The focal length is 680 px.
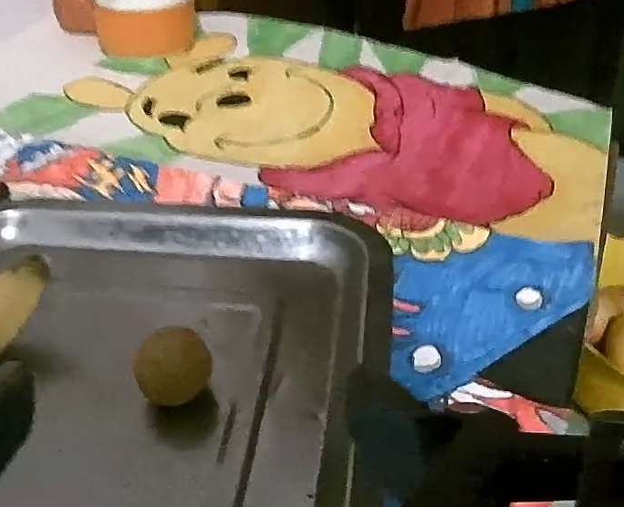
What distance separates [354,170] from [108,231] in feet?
0.46

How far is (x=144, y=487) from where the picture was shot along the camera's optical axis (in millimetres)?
204

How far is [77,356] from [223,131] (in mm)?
201

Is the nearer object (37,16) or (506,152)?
(506,152)

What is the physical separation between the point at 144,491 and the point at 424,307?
0.429ft

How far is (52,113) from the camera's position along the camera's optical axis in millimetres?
419

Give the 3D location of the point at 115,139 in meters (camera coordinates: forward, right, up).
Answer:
(0.395, -0.118, 0.069)

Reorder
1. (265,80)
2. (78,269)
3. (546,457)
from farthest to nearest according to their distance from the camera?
(265,80) → (78,269) → (546,457)

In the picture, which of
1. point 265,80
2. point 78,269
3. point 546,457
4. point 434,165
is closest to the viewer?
point 546,457

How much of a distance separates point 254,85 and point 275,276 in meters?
0.22

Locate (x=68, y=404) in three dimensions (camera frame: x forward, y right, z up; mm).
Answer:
(228, -85, -55)

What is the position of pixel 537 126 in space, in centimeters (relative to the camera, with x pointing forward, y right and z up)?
(43.7, 15.4, 8.2)

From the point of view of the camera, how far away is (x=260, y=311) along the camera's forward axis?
271 millimetres

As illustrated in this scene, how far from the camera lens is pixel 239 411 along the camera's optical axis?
23.1 centimetres

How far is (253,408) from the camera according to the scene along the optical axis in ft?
0.76

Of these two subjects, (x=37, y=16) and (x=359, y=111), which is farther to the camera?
(x=37, y=16)

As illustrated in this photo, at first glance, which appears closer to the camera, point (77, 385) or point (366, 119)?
point (77, 385)

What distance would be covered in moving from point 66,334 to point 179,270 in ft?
0.19

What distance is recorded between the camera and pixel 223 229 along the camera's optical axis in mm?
299

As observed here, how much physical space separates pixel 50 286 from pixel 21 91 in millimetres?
232

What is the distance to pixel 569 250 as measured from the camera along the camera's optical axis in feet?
0.91

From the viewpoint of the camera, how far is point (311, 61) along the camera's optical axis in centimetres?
48.8

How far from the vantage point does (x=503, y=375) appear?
24.8cm
